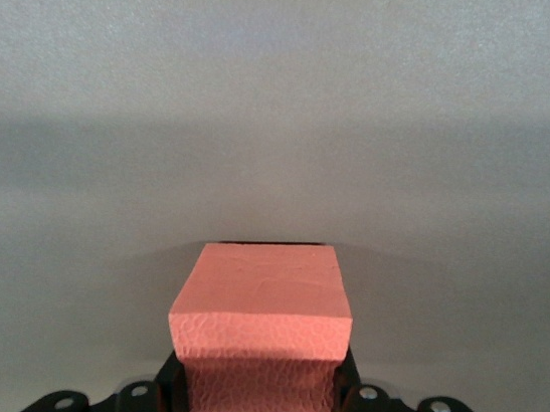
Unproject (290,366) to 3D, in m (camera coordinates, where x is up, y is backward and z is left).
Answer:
(-0.055, -0.131, -0.005)

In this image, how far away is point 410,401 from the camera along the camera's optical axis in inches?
8.34

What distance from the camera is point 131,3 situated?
160mm

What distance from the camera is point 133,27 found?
0.163 m

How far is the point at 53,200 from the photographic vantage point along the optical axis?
186 millimetres

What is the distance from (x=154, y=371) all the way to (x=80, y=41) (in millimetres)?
167

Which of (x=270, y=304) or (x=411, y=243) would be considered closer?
(x=270, y=304)

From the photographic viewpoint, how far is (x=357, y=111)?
0.168 meters

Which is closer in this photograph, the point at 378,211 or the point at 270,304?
the point at 270,304

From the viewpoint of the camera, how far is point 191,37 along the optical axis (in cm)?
16.3

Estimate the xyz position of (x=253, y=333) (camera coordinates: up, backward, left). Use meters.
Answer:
(-0.042, -0.126, 0.007)

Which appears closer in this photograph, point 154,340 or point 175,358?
point 175,358

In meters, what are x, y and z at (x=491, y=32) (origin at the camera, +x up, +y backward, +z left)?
(0.070, -0.156, -0.087)

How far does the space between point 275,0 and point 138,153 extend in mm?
87

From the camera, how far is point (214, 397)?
5.32 inches

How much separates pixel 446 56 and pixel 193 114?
0.357ft

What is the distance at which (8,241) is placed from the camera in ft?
0.635

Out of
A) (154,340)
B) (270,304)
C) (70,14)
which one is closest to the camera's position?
(270,304)

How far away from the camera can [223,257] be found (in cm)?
16.4

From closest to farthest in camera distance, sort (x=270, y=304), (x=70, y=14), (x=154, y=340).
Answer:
(x=270, y=304) < (x=70, y=14) < (x=154, y=340)

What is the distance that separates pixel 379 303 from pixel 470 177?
0.075 m

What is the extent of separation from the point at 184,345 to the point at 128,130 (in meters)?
0.098

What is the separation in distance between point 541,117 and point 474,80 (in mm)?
35
